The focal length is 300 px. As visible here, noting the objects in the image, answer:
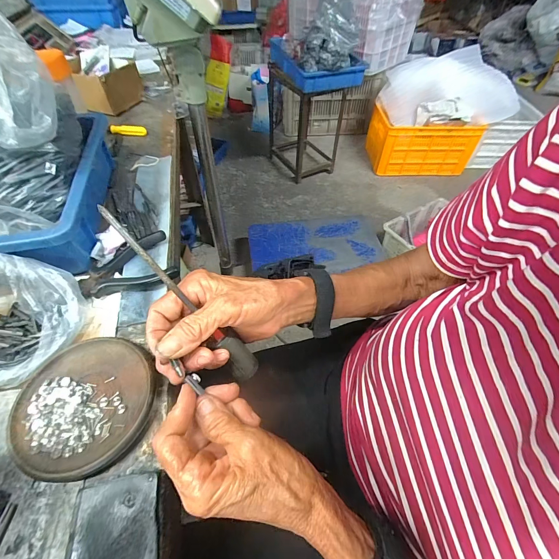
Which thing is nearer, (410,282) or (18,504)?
(18,504)

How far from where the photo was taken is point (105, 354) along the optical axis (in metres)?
0.286

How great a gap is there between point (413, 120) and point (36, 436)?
1828 mm

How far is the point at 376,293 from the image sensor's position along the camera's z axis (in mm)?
319

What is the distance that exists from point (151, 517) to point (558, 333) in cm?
28.5

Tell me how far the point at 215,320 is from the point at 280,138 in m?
1.779

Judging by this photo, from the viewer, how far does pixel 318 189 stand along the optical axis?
1548mm

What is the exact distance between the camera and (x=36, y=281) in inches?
11.95

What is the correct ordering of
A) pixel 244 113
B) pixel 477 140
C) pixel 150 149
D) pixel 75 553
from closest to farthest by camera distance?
pixel 75 553, pixel 150 149, pixel 477 140, pixel 244 113

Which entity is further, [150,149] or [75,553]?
[150,149]

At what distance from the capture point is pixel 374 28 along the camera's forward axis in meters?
1.350

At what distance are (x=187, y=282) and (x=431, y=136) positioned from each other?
5.286ft

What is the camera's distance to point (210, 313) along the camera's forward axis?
21.8 cm

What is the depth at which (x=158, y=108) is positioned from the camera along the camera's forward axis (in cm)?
64.2

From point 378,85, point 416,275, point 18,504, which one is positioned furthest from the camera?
point 378,85

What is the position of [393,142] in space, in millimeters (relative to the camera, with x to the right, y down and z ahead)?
(559, -673, 1459)

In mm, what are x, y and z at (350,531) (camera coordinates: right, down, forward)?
(43, 152, 180)

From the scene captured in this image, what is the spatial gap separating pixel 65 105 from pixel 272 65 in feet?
3.951

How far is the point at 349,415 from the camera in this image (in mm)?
302

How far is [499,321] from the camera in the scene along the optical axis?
20.3 cm

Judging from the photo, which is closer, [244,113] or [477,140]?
[477,140]

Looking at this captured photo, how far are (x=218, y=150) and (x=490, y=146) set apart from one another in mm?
1405

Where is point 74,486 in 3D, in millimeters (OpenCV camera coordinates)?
(-157, 159, 228)
